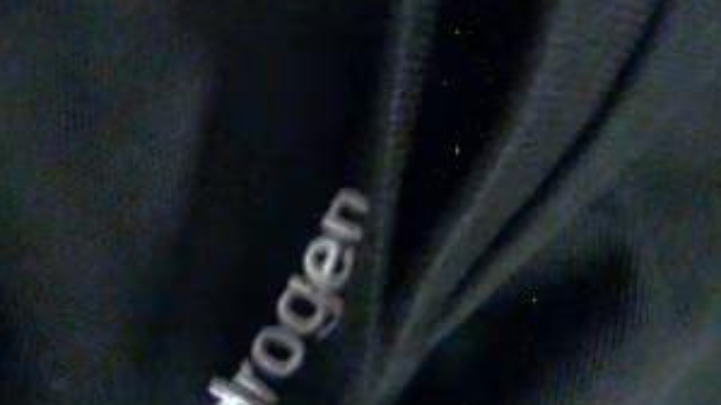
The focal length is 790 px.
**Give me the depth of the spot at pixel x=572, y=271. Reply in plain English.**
The z-distance from the camera to the spot at pixel x=572, y=271 is 11.6 centimetres.

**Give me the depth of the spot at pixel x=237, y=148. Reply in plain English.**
The z-distance from the camera to the spot at pixel x=237, y=148 is 11.1 centimetres.

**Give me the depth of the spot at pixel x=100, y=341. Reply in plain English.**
The z-distance from the camera to the spot at pixel x=100, y=341 is 11.0 centimetres.

